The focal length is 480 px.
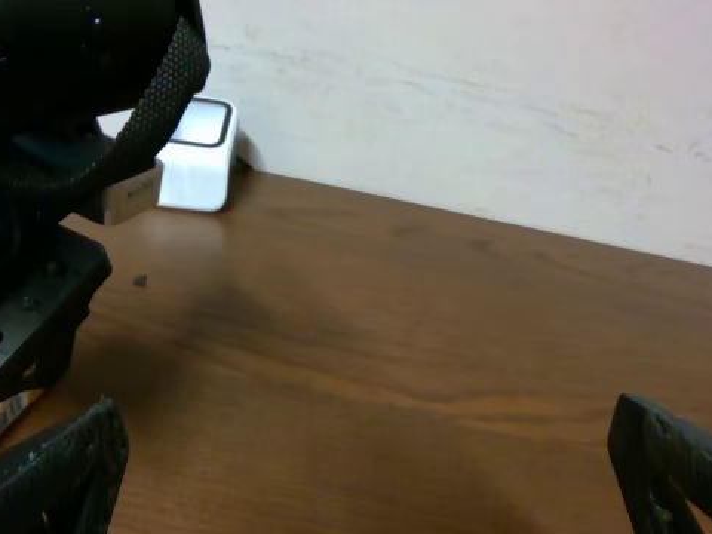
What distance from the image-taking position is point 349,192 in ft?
1.953

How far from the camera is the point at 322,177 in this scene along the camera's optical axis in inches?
23.62

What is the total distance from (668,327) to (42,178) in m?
0.501

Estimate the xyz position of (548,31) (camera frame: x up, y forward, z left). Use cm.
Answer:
(24.2, 48.9, -19.8)

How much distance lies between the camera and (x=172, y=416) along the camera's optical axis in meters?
0.282

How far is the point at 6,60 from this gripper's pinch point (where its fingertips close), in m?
0.120

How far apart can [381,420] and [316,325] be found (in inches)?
3.82

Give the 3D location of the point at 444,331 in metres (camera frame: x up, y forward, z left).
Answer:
(-0.052, 0.389, -0.072)

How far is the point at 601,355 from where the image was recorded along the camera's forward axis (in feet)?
1.298

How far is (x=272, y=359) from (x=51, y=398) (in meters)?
0.132

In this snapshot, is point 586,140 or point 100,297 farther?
point 586,140

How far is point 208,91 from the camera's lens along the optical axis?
22.16 inches

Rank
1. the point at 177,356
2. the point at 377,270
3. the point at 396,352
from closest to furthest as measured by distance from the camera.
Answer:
the point at 177,356
the point at 396,352
the point at 377,270

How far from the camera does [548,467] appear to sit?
0.291 meters

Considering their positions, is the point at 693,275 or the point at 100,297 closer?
the point at 100,297

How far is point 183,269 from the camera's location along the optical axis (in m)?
0.406

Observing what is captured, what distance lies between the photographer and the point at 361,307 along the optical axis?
0.400 m

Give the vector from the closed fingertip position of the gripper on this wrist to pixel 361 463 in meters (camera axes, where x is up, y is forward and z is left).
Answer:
(-0.078, 0.180, -0.002)

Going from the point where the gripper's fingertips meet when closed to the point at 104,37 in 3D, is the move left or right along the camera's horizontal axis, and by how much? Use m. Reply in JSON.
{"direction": "left", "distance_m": 0.065}

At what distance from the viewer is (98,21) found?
0.121 metres

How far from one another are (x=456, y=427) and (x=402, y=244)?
23.5 cm

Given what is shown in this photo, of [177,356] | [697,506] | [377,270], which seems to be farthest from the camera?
[377,270]

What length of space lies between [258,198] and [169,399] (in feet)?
0.963

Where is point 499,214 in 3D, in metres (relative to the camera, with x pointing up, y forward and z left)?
(0.065, 0.593, -0.177)

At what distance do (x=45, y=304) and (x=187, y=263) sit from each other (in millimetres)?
246

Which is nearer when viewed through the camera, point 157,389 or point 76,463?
point 76,463

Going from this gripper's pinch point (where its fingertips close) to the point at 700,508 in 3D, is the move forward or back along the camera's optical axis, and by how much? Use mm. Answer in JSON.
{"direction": "back", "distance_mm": 23}
